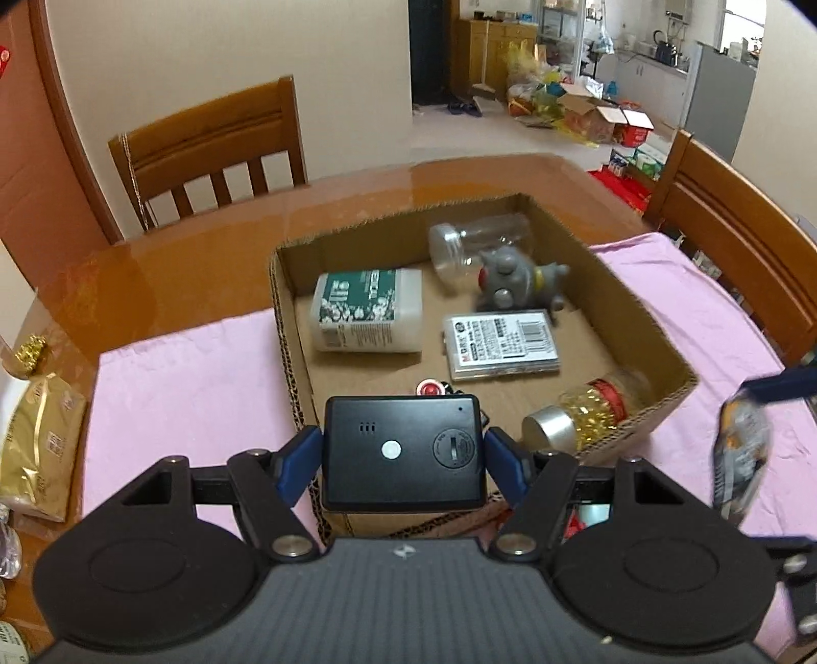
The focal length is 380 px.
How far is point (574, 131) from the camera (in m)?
2.555
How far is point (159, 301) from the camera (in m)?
0.369
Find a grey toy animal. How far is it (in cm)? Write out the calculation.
Position in the image: (511, 282)
Edges: (521, 309), (525, 254)
Size in pixels = √((525 - 521)² + (309 - 254)²) = 55 px
Physical size ≈ 4.4 cm
Distance = focal length · physical size / size in pixels = 380 · 4.4 / 55 = 30.4 cm
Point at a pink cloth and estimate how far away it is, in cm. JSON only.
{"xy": [704, 324], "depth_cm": 31.8}
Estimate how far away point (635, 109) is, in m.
2.838
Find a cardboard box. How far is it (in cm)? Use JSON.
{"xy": [605, 330], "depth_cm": 28.6}
